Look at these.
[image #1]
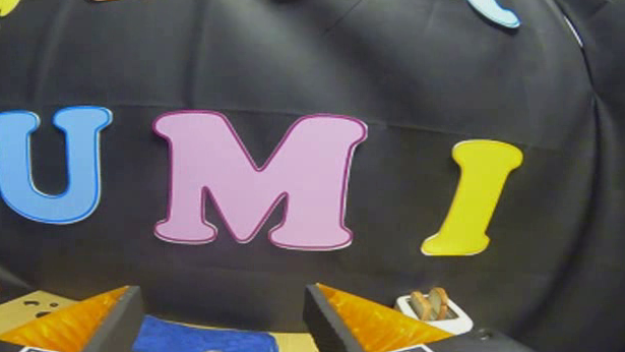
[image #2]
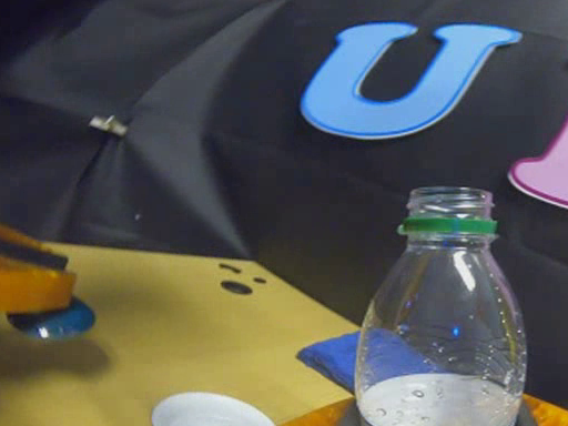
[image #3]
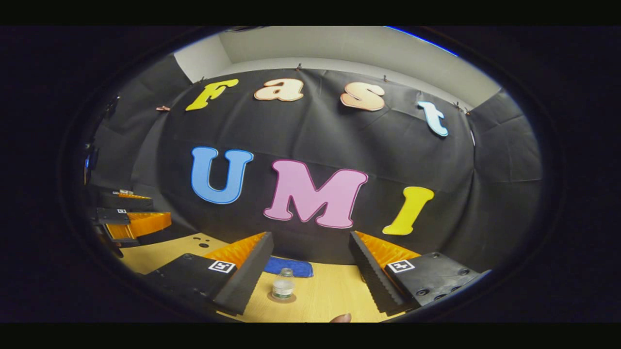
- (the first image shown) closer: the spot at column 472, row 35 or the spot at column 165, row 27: the spot at column 165, row 27
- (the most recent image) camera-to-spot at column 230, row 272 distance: 2.8 inches
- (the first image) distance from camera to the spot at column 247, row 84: 24.6 inches
